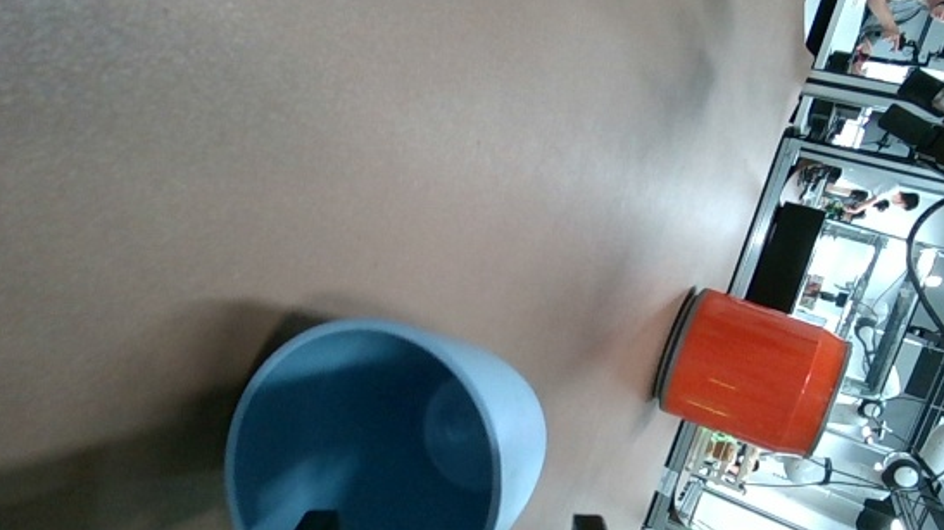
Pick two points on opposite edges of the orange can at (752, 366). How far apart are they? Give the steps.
Actual size: about 17.0 cm
Edge pixels: (728, 433), (774, 310)
Size in pixels = sqrt((774 - 728)^2 + (433 - 310)^2) = 131 px
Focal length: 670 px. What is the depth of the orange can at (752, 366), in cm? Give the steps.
Depth = focal length * actual size / size in pixels = 670 * 17.0 / 131 = 86.9 cm
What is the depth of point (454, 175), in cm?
24.5
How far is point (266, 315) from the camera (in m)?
0.181
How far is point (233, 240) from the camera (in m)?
0.162
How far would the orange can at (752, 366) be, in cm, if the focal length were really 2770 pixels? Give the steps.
Depth = focal length * actual size / size in pixels = 2770 * 17.0 / 131 = 359.5 cm
